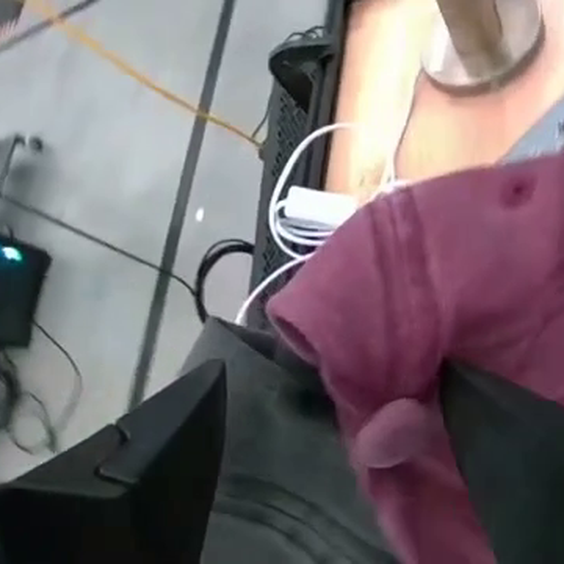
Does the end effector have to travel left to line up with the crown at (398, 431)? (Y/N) N
